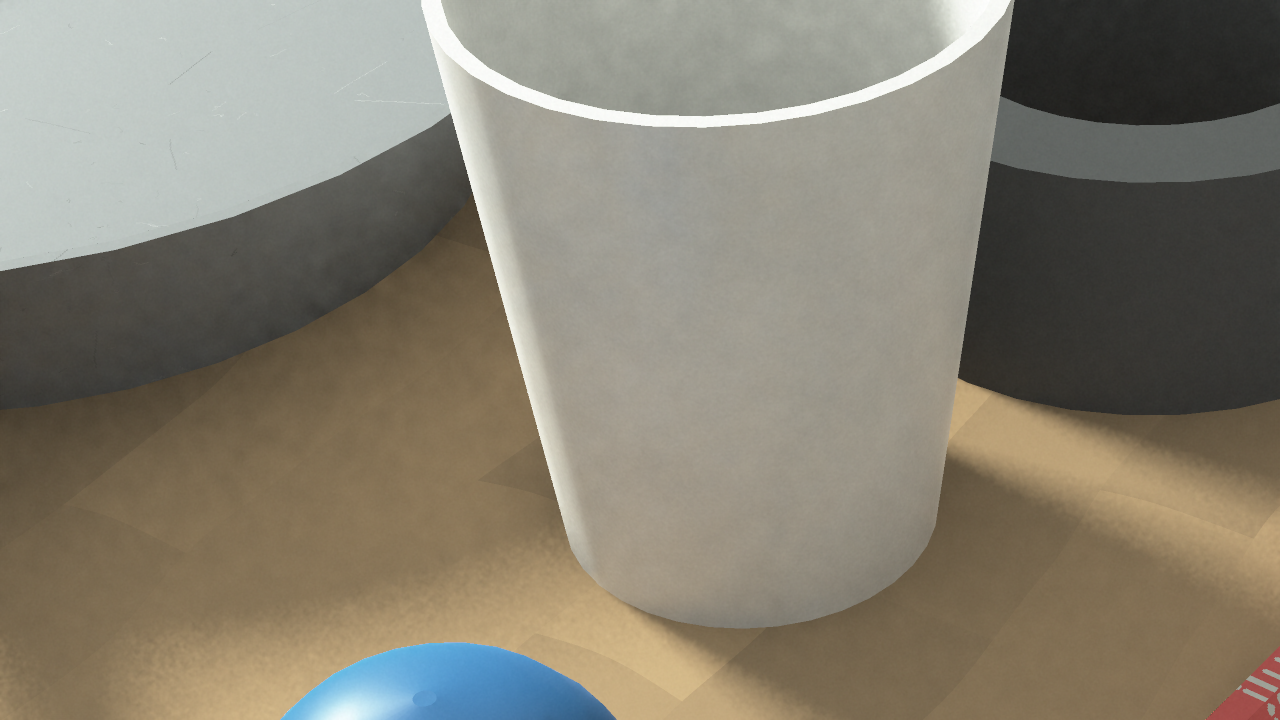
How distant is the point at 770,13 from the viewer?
53.8 centimetres

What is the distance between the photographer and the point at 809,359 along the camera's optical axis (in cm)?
48.6

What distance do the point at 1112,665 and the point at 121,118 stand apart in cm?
25.6

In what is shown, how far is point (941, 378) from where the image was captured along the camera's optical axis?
1.679ft

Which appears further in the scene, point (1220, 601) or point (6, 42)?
point (6, 42)

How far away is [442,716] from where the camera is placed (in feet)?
1.379

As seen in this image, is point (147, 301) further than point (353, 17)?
No

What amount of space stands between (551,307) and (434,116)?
3.67 inches

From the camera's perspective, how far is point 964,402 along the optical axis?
1.874ft

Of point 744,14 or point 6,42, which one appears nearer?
point 744,14

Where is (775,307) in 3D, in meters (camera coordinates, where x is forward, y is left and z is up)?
(0.478, -0.020, 0.008)

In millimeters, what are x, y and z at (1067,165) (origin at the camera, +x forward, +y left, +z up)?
(543, -72, 33)

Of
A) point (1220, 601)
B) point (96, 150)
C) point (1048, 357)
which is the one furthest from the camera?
point (96, 150)

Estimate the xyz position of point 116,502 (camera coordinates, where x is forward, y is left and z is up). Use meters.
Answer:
(0.564, 0.091, -0.025)

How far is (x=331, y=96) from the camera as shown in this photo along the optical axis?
665mm

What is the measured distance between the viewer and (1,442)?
0.581 metres

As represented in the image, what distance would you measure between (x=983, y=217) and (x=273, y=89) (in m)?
0.180

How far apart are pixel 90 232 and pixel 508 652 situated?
0.715 feet

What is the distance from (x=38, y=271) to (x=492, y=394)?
86mm

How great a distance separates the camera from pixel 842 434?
500mm

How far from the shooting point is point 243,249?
22.24 inches

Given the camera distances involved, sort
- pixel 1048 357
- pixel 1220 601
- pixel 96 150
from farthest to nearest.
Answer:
pixel 96 150
pixel 1048 357
pixel 1220 601

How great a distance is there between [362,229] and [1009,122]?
120 millimetres
